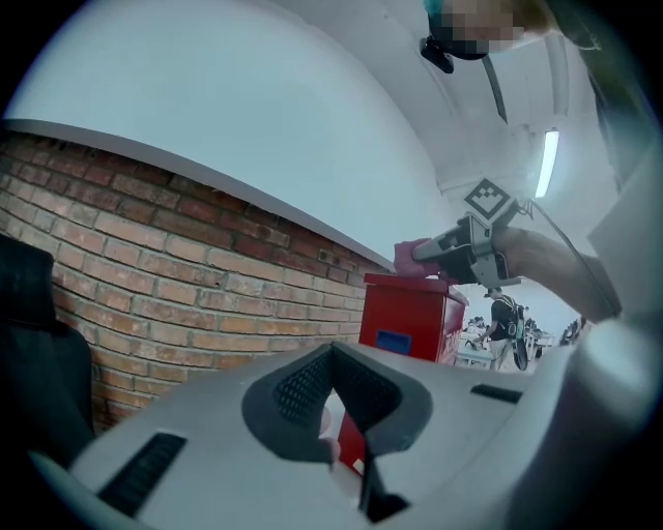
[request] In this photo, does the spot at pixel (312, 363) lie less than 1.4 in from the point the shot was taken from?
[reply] no
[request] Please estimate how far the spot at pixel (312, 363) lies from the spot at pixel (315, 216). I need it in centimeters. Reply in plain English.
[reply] The Euclidean distance from the spot at pixel (312, 363) to the spot at pixel (315, 216) measures 40.6 cm.
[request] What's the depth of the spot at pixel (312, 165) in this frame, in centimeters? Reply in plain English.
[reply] The camera is separated from the spot at pixel (312, 165) by 42.7 cm.
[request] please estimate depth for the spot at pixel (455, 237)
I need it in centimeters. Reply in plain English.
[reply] From the viewpoint of this photo, the spot at pixel (455, 237) is 20.8 cm away.
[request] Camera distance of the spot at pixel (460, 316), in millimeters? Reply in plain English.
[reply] The range from the camera to the spot at pixel (460, 316) is 348 mm.
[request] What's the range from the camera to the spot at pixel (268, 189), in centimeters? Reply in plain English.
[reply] In camera coordinates, the spot at pixel (268, 189) has a depth of 34.3 cm.
